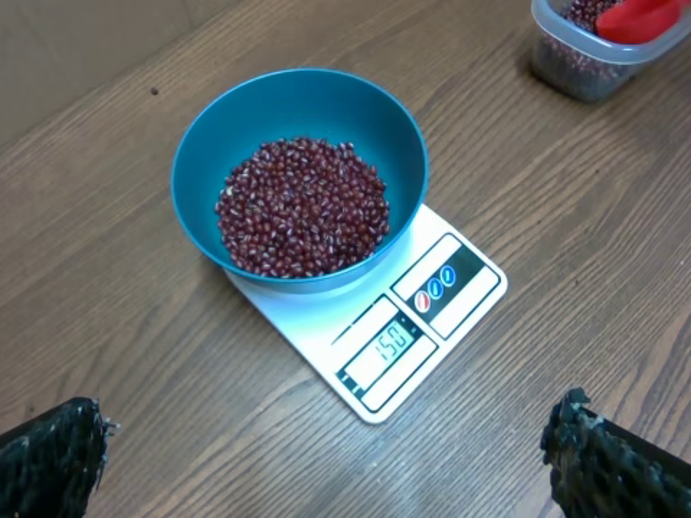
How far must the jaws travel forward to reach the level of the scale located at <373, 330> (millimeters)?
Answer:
209 millimeters
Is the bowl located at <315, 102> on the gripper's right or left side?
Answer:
Left
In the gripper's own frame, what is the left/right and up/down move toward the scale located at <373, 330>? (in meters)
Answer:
Right by 0.030 meters, down by 0.120 meters
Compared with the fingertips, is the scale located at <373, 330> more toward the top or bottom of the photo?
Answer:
Top
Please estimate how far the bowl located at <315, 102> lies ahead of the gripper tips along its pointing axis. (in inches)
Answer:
11.9 inches
